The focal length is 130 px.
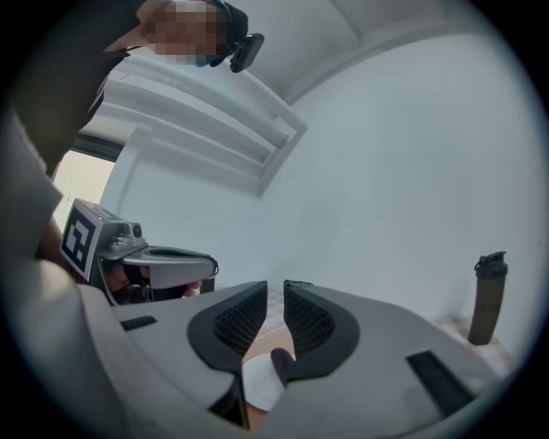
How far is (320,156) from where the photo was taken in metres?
0.703

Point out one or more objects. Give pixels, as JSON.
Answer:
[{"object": "plate", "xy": [255, 385]}]

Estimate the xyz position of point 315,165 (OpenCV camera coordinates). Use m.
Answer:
(0.241, -0.308, 0.720)

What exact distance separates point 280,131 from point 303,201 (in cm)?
62.3

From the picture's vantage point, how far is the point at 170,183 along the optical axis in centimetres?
65.3

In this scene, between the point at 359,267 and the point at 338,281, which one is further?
the point at 338,281

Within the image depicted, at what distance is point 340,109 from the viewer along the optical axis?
63.2 cm

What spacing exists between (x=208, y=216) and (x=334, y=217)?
0.754 m

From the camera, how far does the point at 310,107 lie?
2.760 ft

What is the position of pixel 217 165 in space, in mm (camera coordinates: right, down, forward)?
(-429, -394, 883)

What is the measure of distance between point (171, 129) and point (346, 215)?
122.2cm

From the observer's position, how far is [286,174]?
35.18 inches

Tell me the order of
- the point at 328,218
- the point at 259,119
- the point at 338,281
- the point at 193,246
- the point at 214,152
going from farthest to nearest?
the point at 214,152
the point at 259,119
the point at 193,246
the point at 328,218
the point at 338,281

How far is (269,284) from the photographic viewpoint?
807 mm

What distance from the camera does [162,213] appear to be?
2.000ft

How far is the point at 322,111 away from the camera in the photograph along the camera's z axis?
74.2 cm

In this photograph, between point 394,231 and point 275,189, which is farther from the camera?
point 275,189

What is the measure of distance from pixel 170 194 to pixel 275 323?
861 mm
